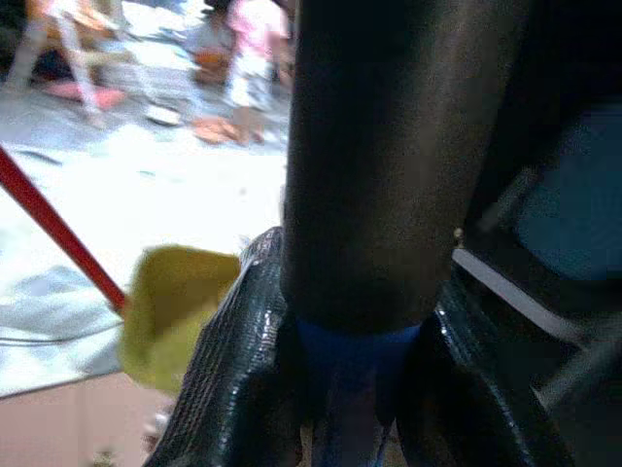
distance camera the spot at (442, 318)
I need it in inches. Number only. 2.4
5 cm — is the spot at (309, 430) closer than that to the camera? No
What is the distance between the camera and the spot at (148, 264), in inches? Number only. 22.2
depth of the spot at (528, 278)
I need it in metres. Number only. 0.945
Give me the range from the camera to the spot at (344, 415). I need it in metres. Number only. 0.067
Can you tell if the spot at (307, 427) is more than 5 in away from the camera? No
